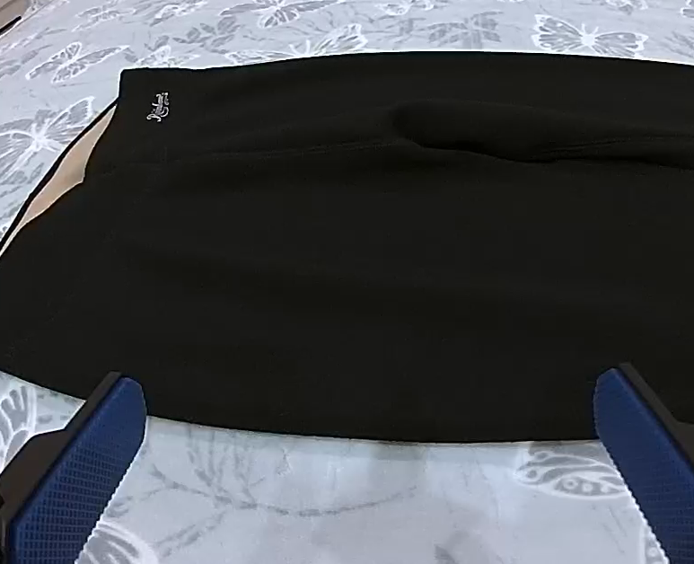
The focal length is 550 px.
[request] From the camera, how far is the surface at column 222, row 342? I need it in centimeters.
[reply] 27 cm
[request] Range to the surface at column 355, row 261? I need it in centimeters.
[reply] 30 cm
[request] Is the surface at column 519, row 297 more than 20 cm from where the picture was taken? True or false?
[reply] true
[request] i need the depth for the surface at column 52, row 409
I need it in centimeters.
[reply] 26 cm
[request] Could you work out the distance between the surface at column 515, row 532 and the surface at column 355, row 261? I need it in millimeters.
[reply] 162 mm
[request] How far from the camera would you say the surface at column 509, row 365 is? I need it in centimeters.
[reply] 25 cm
